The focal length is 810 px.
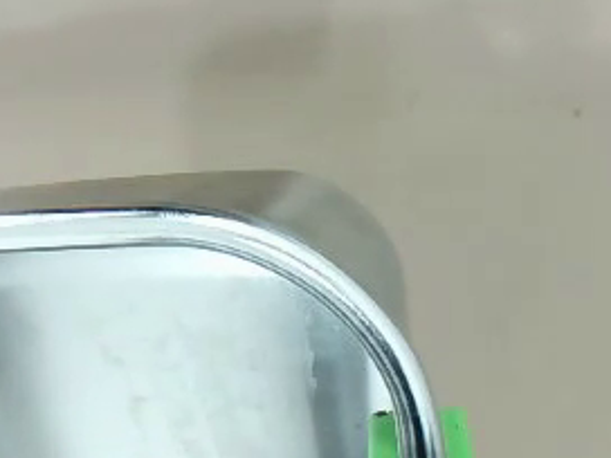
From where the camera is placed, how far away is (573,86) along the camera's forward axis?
310mm

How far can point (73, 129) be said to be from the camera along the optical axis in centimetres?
36.8

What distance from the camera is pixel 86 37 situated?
1.162ft

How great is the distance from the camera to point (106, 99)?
0.36 metres

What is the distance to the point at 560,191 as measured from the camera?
1.060ft

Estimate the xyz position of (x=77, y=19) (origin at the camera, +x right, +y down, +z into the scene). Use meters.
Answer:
(-0.104, -0.095, 0.353)

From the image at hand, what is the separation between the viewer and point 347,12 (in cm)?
32.4

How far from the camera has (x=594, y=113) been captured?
311 mm

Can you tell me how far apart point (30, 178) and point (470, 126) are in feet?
0.68

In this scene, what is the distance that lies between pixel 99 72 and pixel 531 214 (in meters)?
0.20

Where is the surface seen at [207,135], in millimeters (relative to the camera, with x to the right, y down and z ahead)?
(-43, -40, 353)

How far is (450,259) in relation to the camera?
0.34 m

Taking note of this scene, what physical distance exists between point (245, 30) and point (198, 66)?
2.6cm

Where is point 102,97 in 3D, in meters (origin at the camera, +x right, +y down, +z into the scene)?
(-0.093, -0.059, 0.360)

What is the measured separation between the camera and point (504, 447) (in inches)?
14.12
